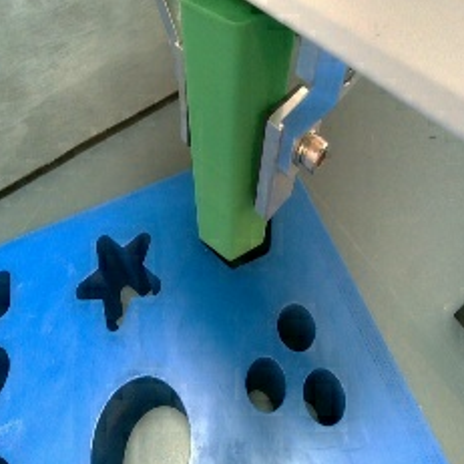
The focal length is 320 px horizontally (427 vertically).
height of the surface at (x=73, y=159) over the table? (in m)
About 0.000 m.

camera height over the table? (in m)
About 0.201 m.

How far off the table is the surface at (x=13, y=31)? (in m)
About 0.068 m.

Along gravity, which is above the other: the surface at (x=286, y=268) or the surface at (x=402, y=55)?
The surface at (x=402, y=55).

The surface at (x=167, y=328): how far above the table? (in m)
About 0.049 m.

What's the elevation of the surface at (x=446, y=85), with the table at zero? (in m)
About 0.162 m.

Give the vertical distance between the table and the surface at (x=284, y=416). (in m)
About 0.050 m.

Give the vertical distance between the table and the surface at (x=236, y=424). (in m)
About 0.049 m.

